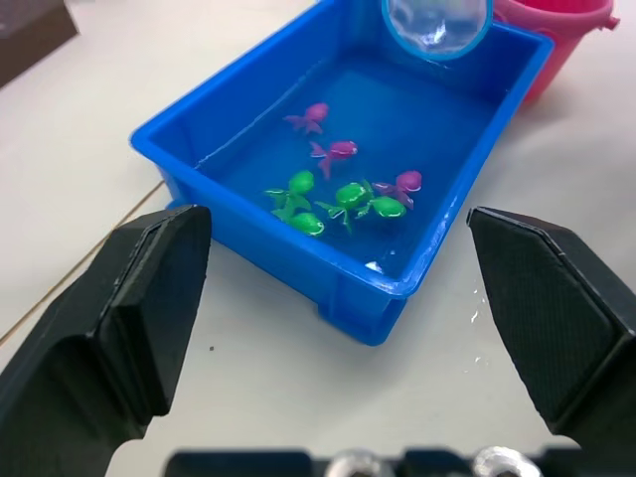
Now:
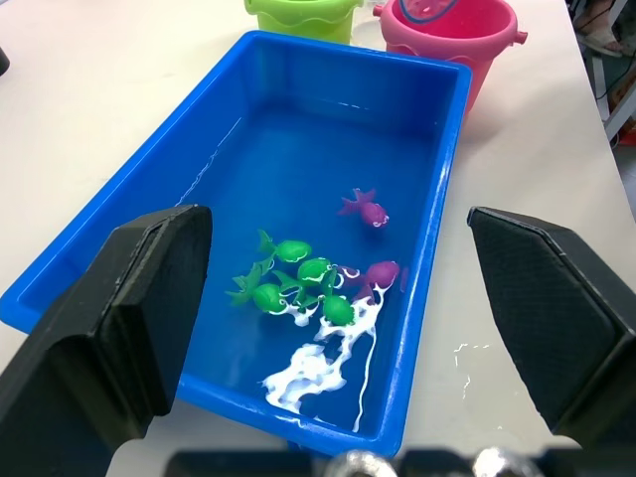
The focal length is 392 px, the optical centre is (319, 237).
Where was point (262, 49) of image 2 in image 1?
[359, 1]
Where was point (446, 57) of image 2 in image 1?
[532, 28]
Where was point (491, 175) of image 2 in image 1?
[550, 151]
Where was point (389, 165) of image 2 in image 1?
[454, 123]
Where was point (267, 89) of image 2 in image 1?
[357, 38]
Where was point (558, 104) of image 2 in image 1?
out of view
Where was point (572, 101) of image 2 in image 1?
out of view
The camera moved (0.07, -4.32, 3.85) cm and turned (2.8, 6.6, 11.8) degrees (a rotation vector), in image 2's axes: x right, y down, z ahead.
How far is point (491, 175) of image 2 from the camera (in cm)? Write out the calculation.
In image 1: (550, 151)
Lens distortion: small
With the camera's turn undone = (550, 151) rotated by (-2.8, -6.6, -11.8) degrees = (472, 137)
Shift in y = 137 − 175 = -38 px
Pixels from centre = 137 − 237 = -100 px
Depth = (focal length × move down − pixels from centre × move ahead) / shift = (392 × (-4.32) − (-100) × 3.85) / (-38) = (-1693.44 − (-385)) / (-38) = -1308.44 / (-38) = 34.4 cm
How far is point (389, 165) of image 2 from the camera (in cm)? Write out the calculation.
In image 1: (454, 123)
Lens distortion: small
With the camera's turn undone = (454, 123) rotated by (-2.8, -6.6, -11.8) degrees = (381, 127)
Shift in y = 127 − 165 = -38 px
Pixels from centre = 127 − 237 = -110 px
Depth = (focal length × move down − pixels from centre × move ahead) / shift = (392 × (-4.32) − (-110) × 3.85) / (-38) = (-1693.44 − (-423.5)) / (-38) = -1269.94 / (-38) = 33.4 cm
